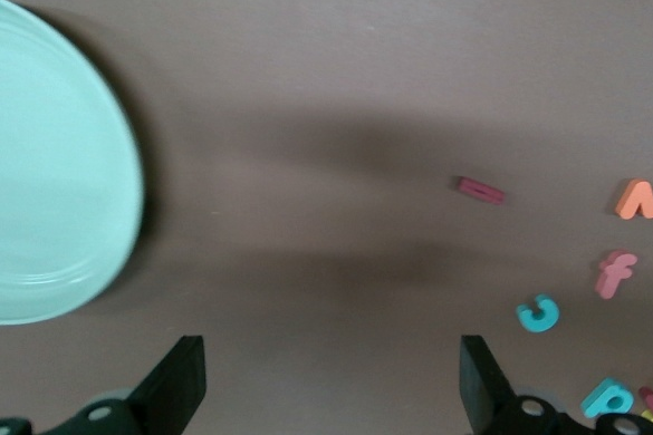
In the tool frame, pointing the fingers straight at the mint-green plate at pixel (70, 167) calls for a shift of 165 mm to the left and 62 mm up.
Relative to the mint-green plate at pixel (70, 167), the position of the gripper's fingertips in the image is lower.
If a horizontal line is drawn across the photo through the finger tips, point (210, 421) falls below it.
